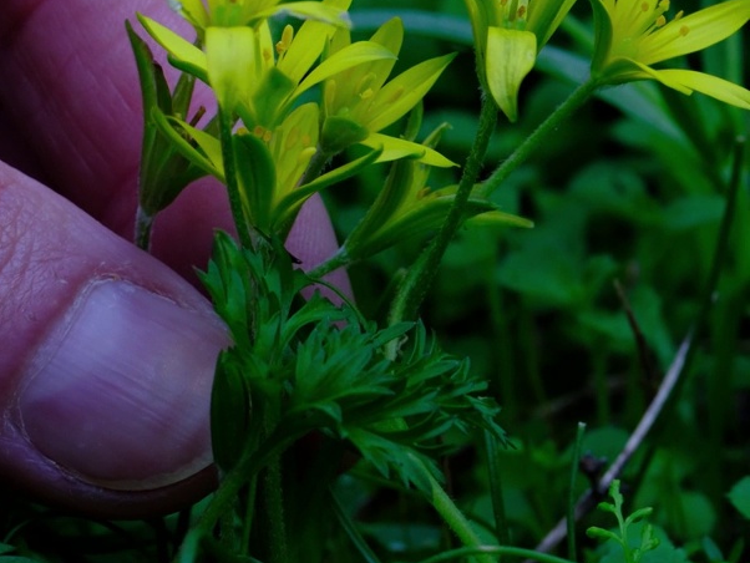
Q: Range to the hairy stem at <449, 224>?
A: 15.9 cm
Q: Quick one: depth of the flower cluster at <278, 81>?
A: 15.0 cm
